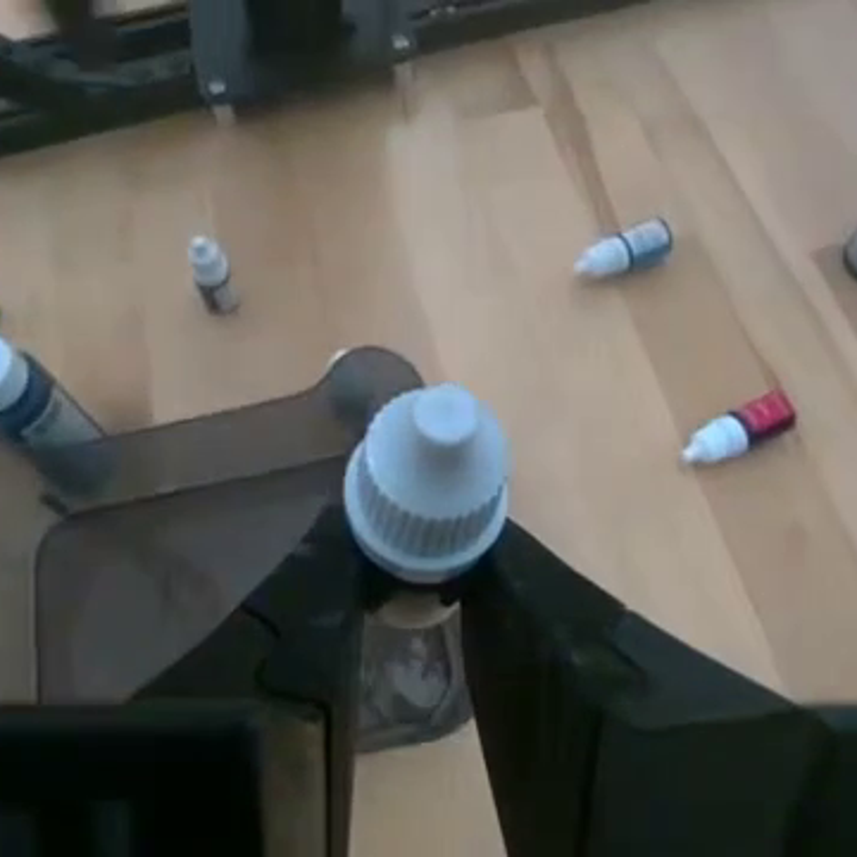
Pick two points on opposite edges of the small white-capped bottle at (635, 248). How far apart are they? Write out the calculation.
Actual span ≈ 4.8 cm
Opposite edges: (578, 271), (673, 234)
Span in pixels = √((673 − 578)² + (271 − 234)²) = 102 px
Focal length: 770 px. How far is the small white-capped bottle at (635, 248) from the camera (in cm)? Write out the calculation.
Distance from the camera = focal length × actual span ÷ span in pixels = 770 × 4.8 ÷ 102 = 36.2 cm
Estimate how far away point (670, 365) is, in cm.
35.9
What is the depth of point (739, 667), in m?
0.303
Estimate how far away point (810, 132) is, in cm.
40.2
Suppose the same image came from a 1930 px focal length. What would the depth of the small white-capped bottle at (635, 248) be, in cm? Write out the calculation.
Distance from the camera = focal length × actual span ÷ span in pixels = 1930 × 4.8 ÷ 102 = 90.8 cm
